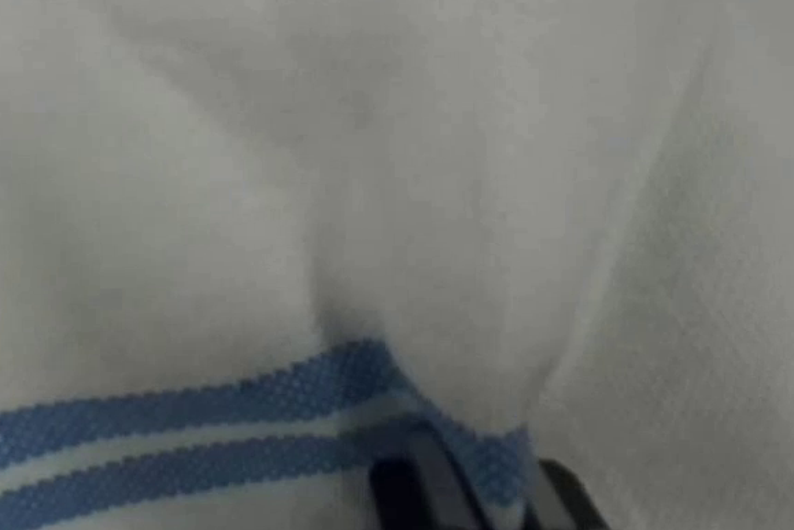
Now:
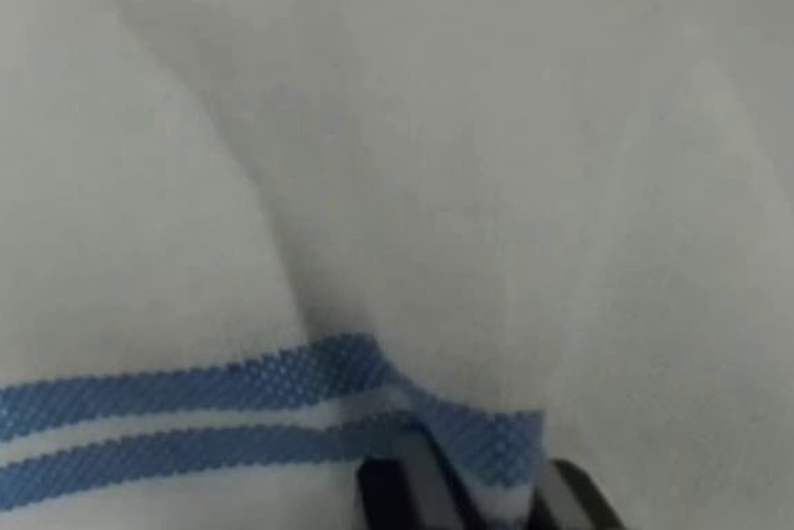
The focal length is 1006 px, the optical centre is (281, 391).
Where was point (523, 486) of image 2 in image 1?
on the gripper
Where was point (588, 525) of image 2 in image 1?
on the gripper
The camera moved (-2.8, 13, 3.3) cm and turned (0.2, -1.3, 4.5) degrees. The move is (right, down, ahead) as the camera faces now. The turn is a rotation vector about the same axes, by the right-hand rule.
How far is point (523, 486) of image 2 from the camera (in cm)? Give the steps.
In image 1: it moves with the camera, so can't triangulate
Estimated depth ≈ 15.1 cm
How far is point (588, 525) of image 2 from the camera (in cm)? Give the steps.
In image 1: it moves with the camera, so can't triangulate
Estimated depth ≈ 13.8 cm
